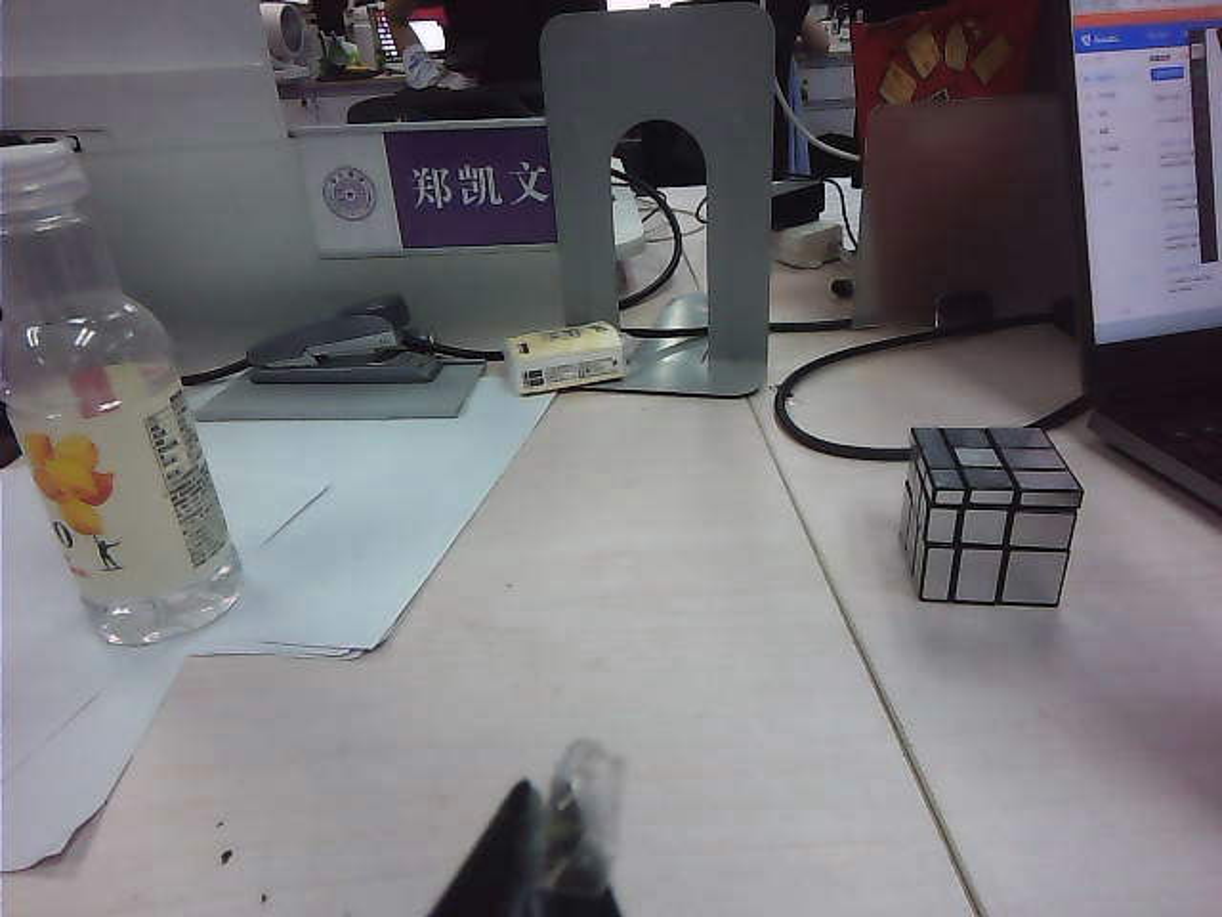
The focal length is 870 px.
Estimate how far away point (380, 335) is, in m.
0.61
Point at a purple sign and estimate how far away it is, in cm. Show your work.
Pixel: (472, 186)
Opposite edges: (393, 191), (551, 182)
Size in pixels = √((551 − 393)² + (191 − 182)²) = 158 px
True size ≈ 11.1 cm
Distance from the camera = focal length × true size / size in pixels = 870 × 11.1 / 158 = 61.1 cm
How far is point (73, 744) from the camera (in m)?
0.33
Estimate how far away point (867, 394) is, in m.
0.58
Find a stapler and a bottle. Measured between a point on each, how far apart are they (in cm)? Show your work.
Stapler: at (354, 344), depth ≈ 62.0 cm
Bottle: at (90, 390), depth ≈ 33.1 cm
Gap across the image ≈ 5.5 cm
Depth gap = 62.0 − 33.1 = 28.9 cm
Straight-line distance = √(gap across the image² + depth gap²) = √(5.5² + 28.9²) = 29.4 cm
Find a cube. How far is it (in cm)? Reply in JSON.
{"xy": [990, 495], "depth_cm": 35.3}
